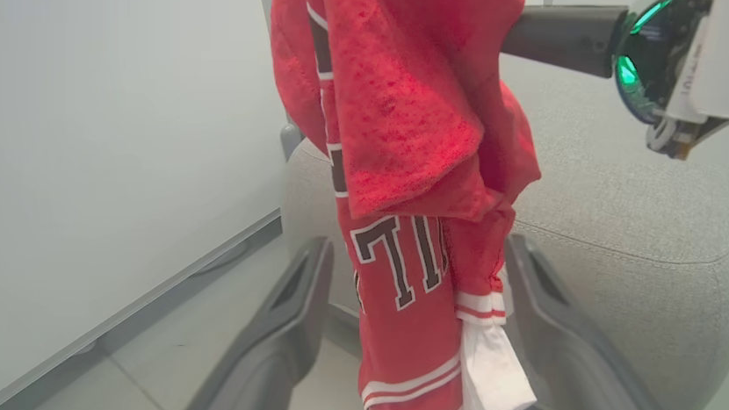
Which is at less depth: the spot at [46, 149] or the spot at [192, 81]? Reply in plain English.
Between the spot at [192, 81] and the spot at [46, 149], the nearer to the camera turns out to be the spot at [46, 149].
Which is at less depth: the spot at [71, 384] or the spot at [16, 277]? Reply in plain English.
Between the spot at [16, 277] and the spot at [71, 384], the nearer to the camera turns out to be the spot at [16, 277].
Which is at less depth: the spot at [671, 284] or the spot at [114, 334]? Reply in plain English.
Between the spot at [114, 334] and the spot at [671, 284], the nearer to the camera turns out to be the spot at [671, 284].
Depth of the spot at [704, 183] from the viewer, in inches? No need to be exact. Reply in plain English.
Measured from the camera, the spot at [704, 183] is 15 inches away.
